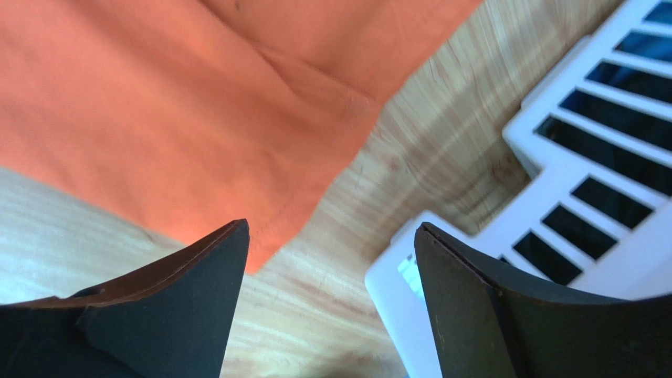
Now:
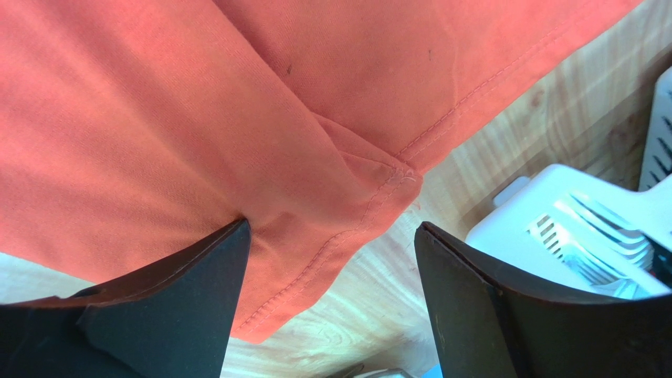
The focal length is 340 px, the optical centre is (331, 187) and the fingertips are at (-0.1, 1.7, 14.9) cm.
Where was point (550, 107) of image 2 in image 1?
[412, 166]
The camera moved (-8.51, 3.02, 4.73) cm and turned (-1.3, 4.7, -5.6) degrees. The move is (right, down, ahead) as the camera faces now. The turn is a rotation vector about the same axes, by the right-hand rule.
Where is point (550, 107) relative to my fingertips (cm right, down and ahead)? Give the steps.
Same point in image 1: (412, 166)
Lens distortion: small
With the camera's turn undone = (412, 166) rotated by (1.3, -4.7, 5.6) degrees = (385, 165)
Parallax in x = 385 - 550 = -165 px
Pixels from centre = 385 - 331 = 54 px
Depth = (focal length · move right - pixels from centre · move ahead) / parallax = (340 · (-8.51) - 54 · 4.73) / (-165) = (-2893.4 - 255.42) / (-165) = -3148.82 / (-165) = 19.1 cm
Right of the camera ≈ 12.5 cm
Down from the camera ≈ -4.6 cm
Offset = (right, down, depth) - fingertips = (12.5, -4.6, 19.1) - (-0.1, 1.7, 14.9) = (12.6, -6.3, 4.2) cm
Is that point where the fingertips would close? no
